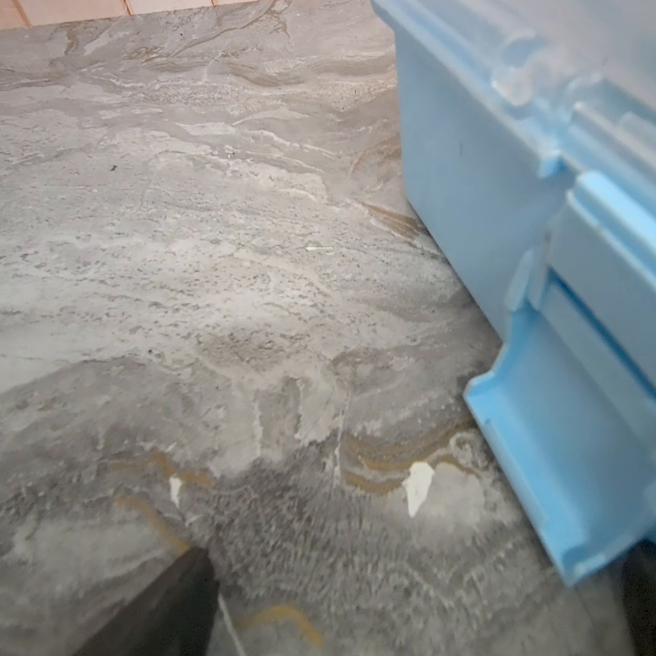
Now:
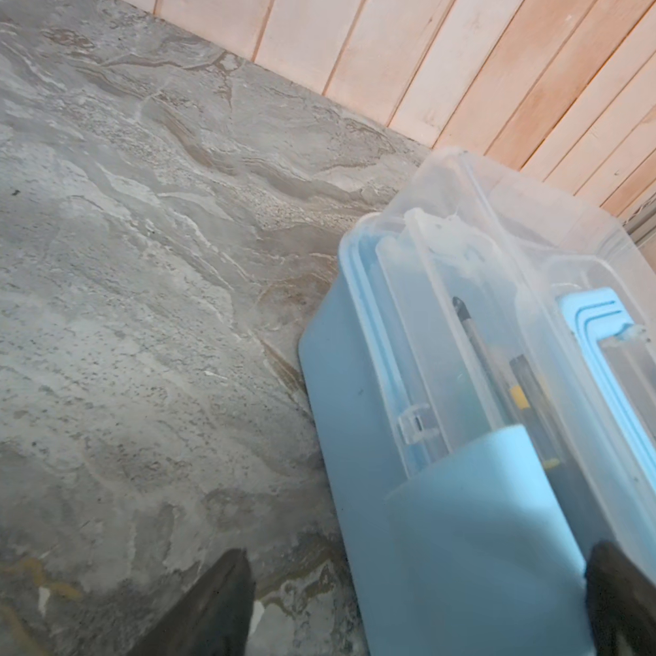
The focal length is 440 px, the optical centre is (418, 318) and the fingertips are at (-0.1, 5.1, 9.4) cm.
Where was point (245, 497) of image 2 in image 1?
[379, 354]
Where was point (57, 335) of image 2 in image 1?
[160, 259]
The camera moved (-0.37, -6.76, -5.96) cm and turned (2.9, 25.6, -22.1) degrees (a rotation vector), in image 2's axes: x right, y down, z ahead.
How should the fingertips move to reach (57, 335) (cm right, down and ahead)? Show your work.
In image 1: (160, 259)
Lens distortion: small
Without the rotation = (160, 259) rotated by (-2.9, -25.6, 22.1) degrees = (-147, 72)
Parallax in y = 72 - 335 = -263 px
Pixels from centre = 72 - 318 = -246 px
Depth = (focal length * move down - pixels from centre * move ahead) / parallax = (440 * (-6.76) - (-246) * (-5.96)) / (-263) = (-2974.4 - 1466.16) / (-263) = -4440.56 / (-263) = 16.9 cm
Right of the camera = (x - centre x) * depth / focal length = (57 - 418) * 16.9 / 440 = -13.9 cm
Down from the camera = (y - centre y) * depth / focal length = (335 - 318) * 16.9 / 440 = 0.7 cm
Offset = (right, down, depth) - fingertips = (-13.9, 0.7, 16.9) - (-0.1, 5.1, 9.4) = (-13.8, -4.4, 7.5) cm
Would closing now pinch that exact spot? no
